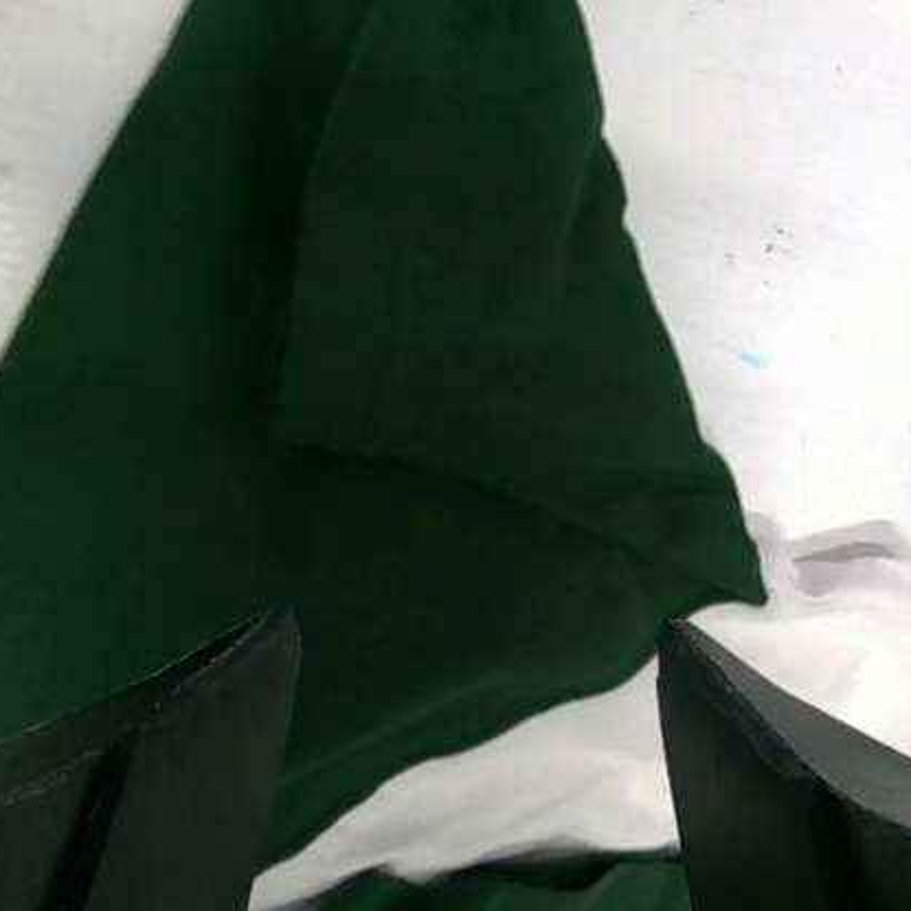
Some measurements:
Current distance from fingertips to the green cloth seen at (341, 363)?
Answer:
Around 7.0 cm, I'd say.
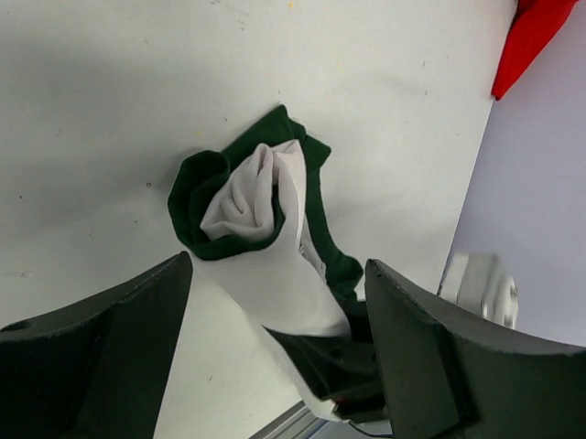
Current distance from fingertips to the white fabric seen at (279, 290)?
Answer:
Around 5.5 cm, I'd say.
